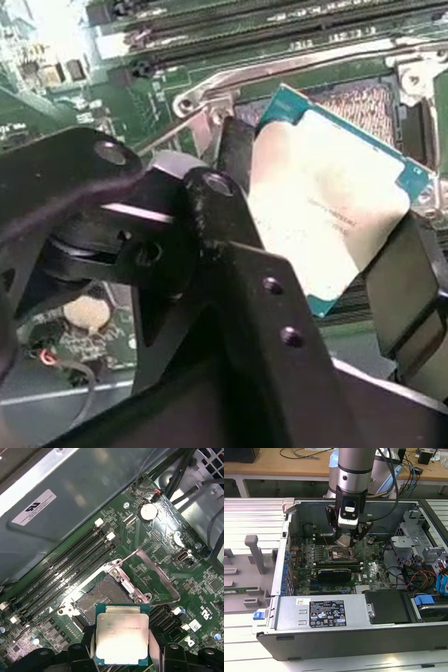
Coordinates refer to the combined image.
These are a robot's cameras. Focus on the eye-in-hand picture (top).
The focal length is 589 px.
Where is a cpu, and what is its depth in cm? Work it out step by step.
Pixel: (331, 199)
Opposite edges: (253, 142), (379, 248)
Size in pixels = √((379 − 253)² + (248 − 142)²) = 165 px
True size ≈ 4.3 cm
Distance from the camera = focal length × true size / size in pixels = 589 × 4.3 / 165 = 15.3 cm
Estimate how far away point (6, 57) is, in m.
0.21
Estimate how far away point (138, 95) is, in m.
0.22
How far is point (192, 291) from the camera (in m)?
0.10
